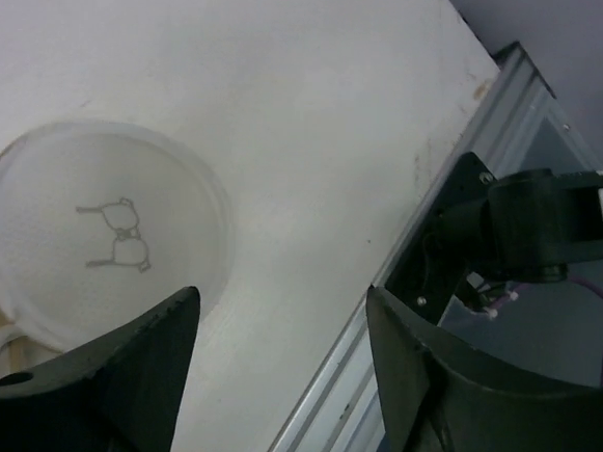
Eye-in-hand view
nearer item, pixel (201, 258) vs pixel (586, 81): pixel (201, 258)
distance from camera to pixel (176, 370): 4.7 in
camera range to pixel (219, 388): 12.1 in
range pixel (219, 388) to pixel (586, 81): 22.5 in
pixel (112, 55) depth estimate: 11.9 in
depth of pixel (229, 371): 12.3 in
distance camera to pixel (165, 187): 12.1 in
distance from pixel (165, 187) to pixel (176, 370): 8.3 in
